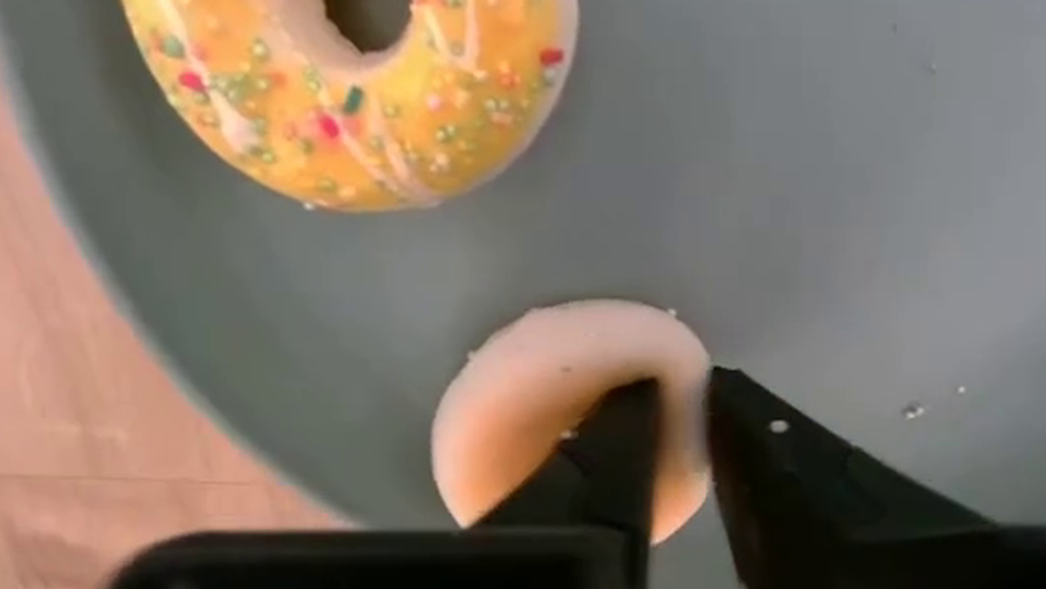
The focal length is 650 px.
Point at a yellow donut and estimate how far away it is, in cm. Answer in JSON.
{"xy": [364, 130], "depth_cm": 7.6}
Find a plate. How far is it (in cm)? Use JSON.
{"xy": [856, 164], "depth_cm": 10.2}
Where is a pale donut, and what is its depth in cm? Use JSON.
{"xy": [581, 347], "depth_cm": 9.9}
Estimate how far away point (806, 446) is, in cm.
7.5
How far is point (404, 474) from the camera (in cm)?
12.0
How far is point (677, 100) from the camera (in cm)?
9.4
